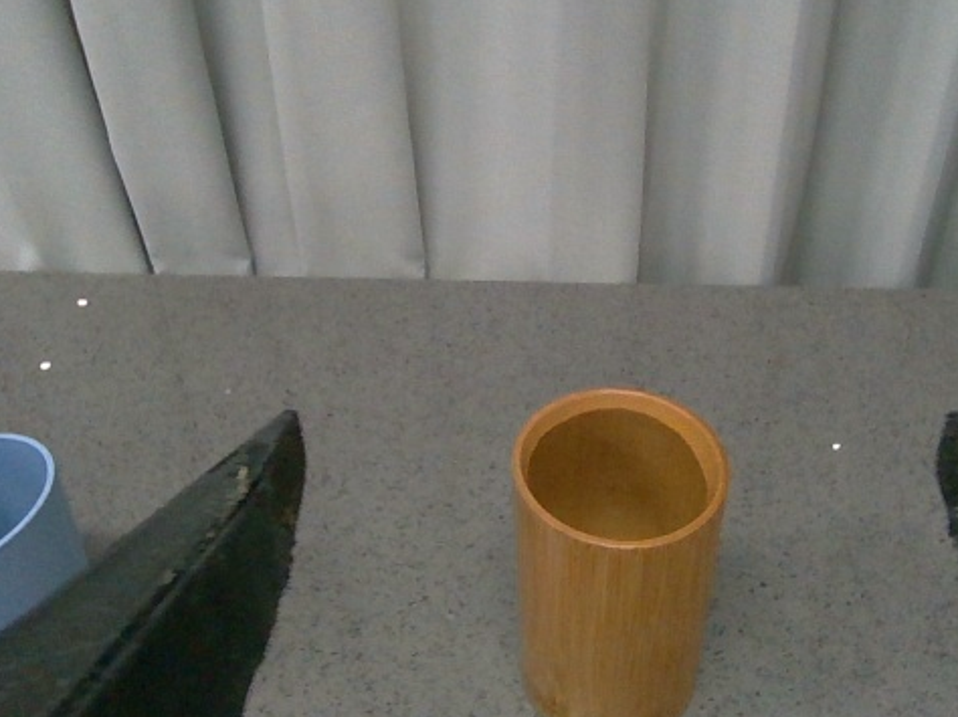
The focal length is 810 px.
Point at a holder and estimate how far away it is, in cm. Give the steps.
Position in the image: (619, 574)
Edge pixels: (518, 557), (716, 557)
Size in pixels = 716 − 518 = 198 px
True size ≈ 7.5 cm
Distance from the camera = focal length × true size / size in pixels = 810 × 7.5 / 198 = 30.7 cm
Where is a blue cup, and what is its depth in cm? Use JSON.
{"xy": [5, 582], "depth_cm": 30.9}
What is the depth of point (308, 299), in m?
0.622
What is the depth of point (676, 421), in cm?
33.0
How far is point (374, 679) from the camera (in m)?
0.363
